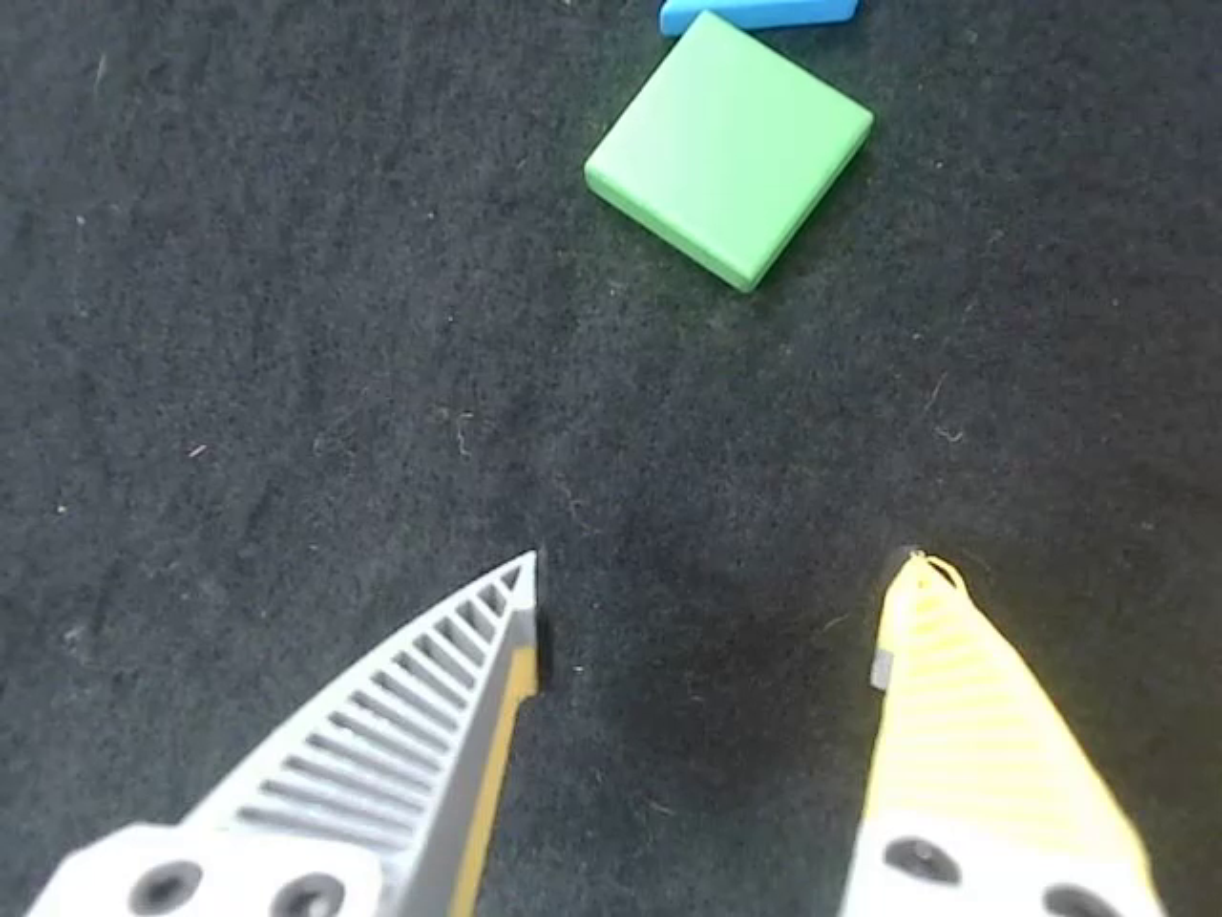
open gripper how much for the green square?
3.6 cm
